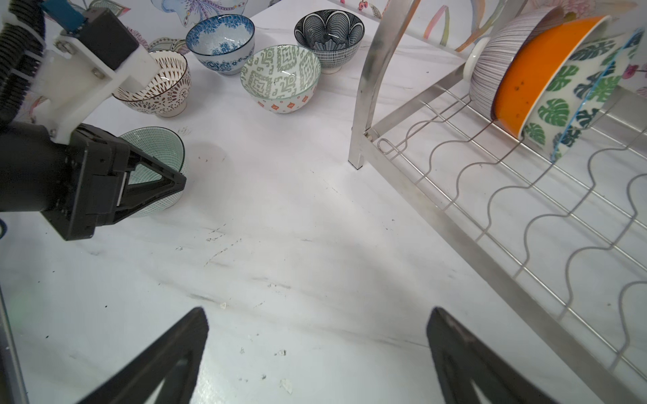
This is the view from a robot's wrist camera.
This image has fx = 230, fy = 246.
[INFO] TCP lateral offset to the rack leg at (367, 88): Right by 0.053 meters.
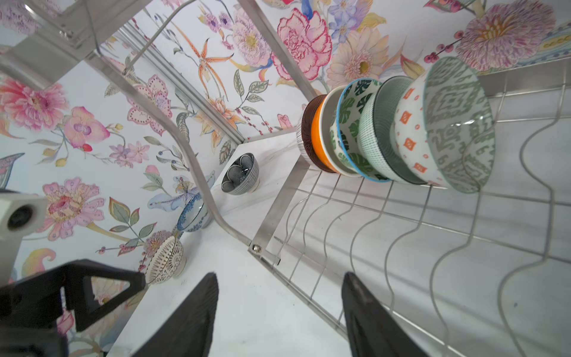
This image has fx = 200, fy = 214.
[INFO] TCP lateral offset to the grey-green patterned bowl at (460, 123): Right by 0.206 meters.
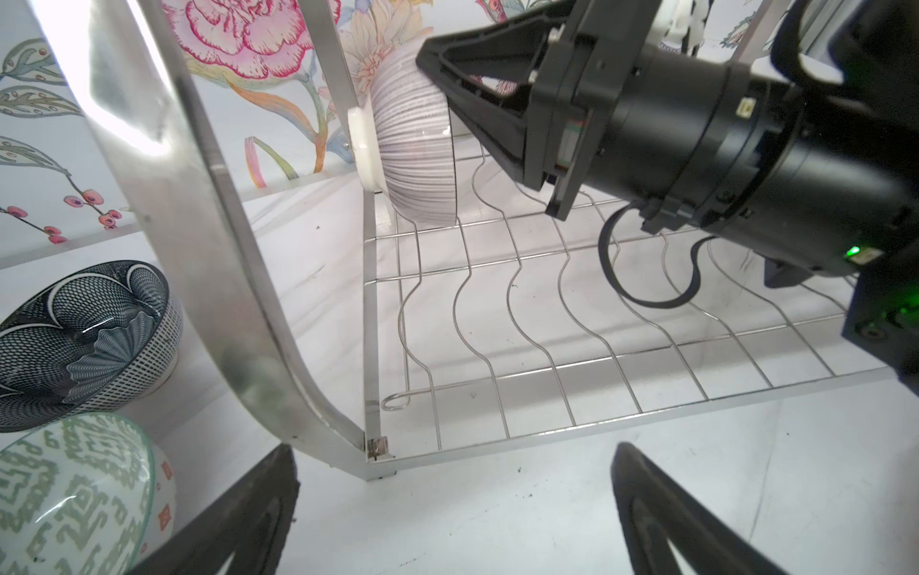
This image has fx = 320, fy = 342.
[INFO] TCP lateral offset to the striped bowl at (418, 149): Left by 0.019 meters.
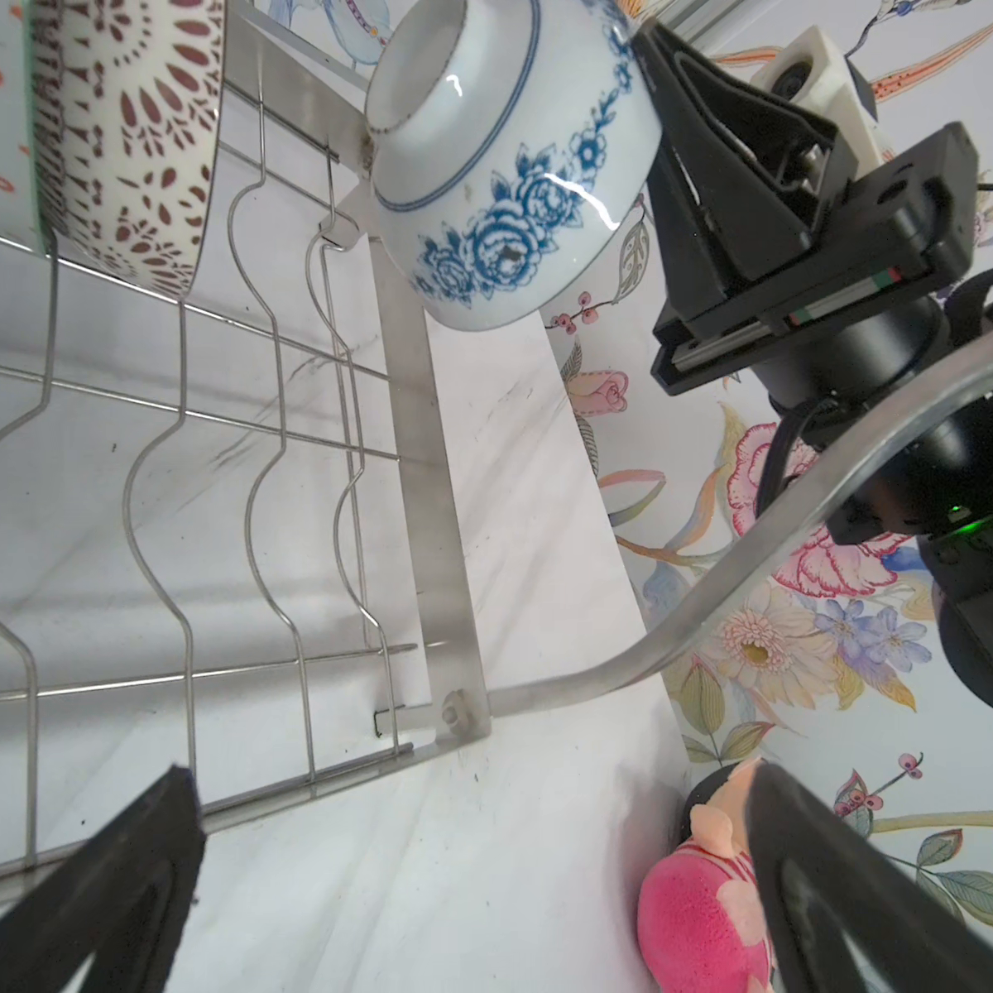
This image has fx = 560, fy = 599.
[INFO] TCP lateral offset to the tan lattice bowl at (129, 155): Left by 0.085 meters.
